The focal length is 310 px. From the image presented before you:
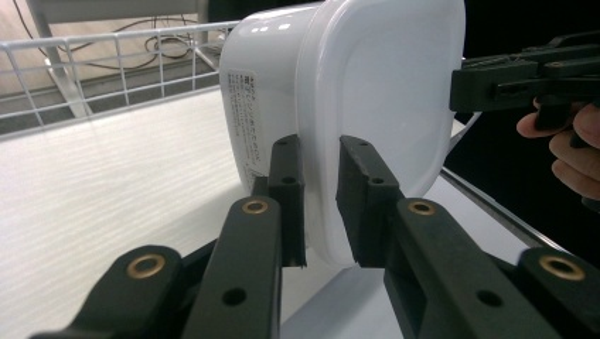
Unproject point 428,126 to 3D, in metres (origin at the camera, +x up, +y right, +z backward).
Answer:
(0.026, 0.076, -0.183)

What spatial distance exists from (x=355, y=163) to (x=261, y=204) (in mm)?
33

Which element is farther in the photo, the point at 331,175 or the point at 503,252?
the point at 503,252

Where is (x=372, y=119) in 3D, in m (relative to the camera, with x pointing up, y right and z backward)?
(0.025, 0.036, -0.153)

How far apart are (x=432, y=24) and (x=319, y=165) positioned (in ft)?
0.317

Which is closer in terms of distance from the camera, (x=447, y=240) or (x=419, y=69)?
(x=447, y=240)

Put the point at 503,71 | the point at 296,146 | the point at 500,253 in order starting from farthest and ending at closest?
the point at 500,253 → the point at 503,71 → the point at 296,146

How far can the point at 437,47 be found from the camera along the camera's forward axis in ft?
0.527

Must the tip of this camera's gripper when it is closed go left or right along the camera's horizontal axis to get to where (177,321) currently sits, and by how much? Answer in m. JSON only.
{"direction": "left", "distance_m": 0.033}

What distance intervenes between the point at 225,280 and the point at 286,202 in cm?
3.1

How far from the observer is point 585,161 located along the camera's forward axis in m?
0.188

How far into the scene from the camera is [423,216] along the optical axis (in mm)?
71

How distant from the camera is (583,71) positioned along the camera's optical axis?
150 mm

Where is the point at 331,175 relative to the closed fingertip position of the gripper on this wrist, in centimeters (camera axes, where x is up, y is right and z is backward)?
(0.0, 0.3, -1.0)

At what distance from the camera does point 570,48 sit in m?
0.178

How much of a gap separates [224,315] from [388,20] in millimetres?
125

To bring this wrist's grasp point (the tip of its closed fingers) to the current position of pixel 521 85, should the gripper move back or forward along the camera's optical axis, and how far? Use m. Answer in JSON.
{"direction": "forward", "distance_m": 0.048}

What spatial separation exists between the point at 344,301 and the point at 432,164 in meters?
0.234

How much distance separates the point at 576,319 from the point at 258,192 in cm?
6.8

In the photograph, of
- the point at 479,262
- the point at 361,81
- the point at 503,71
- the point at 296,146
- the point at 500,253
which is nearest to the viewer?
the point at 479,262

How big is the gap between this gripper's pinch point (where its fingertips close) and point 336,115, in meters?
0.023

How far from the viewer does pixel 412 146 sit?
18.2 cm

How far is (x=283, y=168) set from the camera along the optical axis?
3.47 inches

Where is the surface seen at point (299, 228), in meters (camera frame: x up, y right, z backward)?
(-0.016, 0.000, -0.082)

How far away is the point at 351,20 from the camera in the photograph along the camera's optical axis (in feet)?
0.351

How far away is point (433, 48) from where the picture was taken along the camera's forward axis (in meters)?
0.160

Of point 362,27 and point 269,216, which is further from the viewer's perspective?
point 362,27
